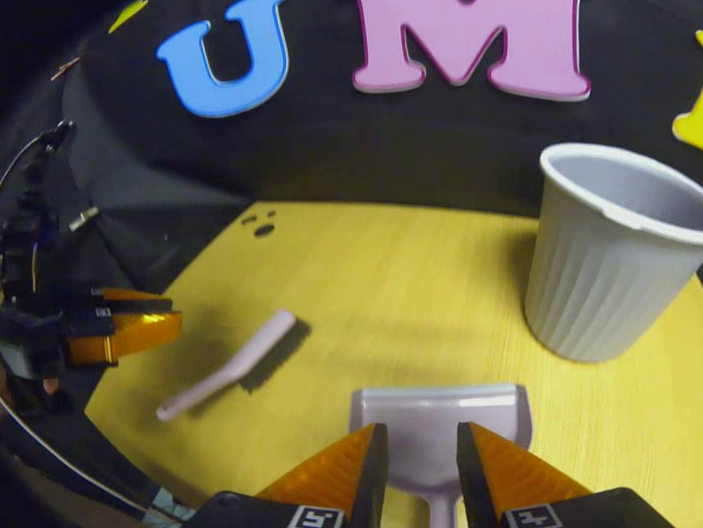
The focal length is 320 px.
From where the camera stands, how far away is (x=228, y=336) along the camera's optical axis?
1.545ft

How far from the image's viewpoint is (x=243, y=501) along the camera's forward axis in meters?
0.07

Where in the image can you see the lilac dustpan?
[434, 420]

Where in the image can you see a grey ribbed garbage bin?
(611, 252)

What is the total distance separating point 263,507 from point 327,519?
20 mm

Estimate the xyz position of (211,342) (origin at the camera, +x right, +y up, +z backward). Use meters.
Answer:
(-0.236, -0.136, -0.468)

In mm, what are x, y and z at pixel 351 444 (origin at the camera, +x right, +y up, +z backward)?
(-4, -89, -118)

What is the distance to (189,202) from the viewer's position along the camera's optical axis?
73.4 centimetres

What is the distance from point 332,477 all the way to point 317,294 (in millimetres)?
406

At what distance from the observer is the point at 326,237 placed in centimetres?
61.0

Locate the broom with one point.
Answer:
(233, 371)

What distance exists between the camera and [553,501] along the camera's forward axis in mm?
54

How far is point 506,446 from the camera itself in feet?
0.32

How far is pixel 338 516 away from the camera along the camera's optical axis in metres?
0.06

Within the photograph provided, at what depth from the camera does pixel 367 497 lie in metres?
0.08
